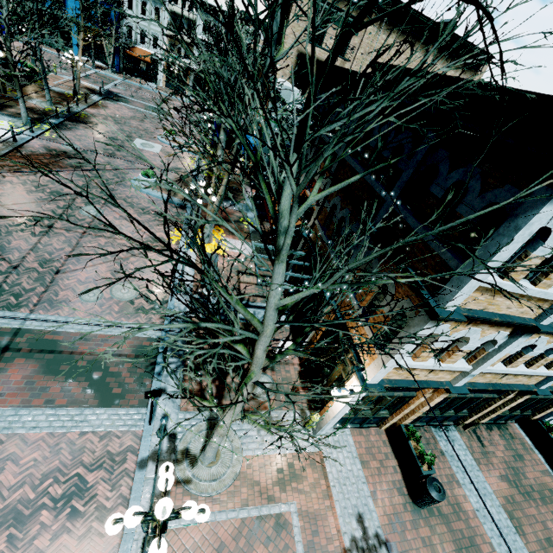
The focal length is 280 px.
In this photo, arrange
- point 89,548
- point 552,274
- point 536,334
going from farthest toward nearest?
point 536,334 > point 89,548 > point 552,274

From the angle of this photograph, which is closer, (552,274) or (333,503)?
(552,274)

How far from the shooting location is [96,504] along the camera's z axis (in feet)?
20.9

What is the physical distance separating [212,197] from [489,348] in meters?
11.6

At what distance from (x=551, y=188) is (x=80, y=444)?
36.2 ft

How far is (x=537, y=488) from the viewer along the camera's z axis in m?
10.4

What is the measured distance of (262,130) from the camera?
12.4ft

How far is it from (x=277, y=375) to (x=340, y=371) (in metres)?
2.62

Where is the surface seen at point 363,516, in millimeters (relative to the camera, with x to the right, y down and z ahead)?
(2455, 6778, 7816)

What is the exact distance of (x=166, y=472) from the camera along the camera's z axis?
4.55m

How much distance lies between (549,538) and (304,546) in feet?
28.7

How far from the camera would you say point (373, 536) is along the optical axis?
754cm

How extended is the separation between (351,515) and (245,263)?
11.0 m

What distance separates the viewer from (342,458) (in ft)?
29.0

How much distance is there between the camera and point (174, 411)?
8.25 m

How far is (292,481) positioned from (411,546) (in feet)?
12.1

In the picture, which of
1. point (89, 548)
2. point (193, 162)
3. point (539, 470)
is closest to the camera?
point (89, 548)

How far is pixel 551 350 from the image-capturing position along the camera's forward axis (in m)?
7.95

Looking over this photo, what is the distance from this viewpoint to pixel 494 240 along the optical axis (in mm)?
4652

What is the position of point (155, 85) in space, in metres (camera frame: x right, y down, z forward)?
(-17.60, -27.95, 40.38)

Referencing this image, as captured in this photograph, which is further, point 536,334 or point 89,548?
point 536,334

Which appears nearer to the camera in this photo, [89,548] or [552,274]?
[552,274]

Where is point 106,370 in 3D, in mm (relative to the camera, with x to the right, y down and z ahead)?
(-5306, 2930, 8641)
